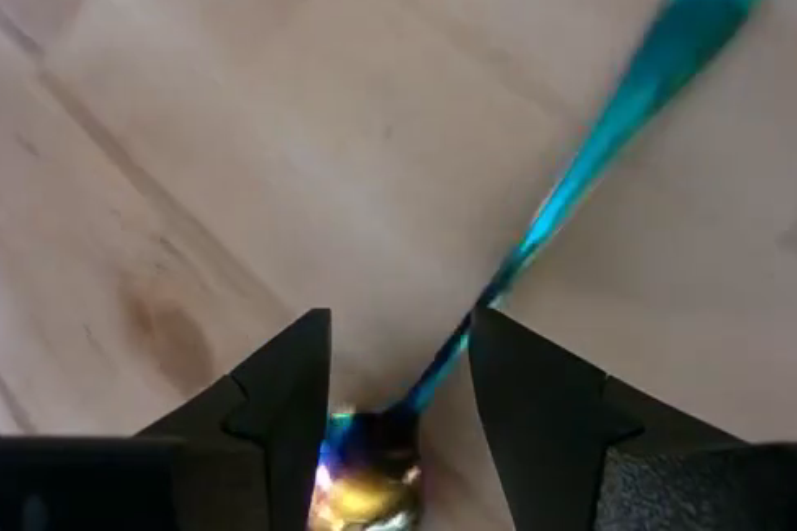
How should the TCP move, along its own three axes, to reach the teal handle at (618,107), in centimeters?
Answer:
right by 4.6 cm, then up by 4.4 cm, then forward by 2.2 cm
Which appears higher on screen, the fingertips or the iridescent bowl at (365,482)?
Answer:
the fingertips
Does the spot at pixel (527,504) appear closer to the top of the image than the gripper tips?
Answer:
no
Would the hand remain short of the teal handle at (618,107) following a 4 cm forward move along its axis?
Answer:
no
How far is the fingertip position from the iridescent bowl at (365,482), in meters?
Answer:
0.037 m
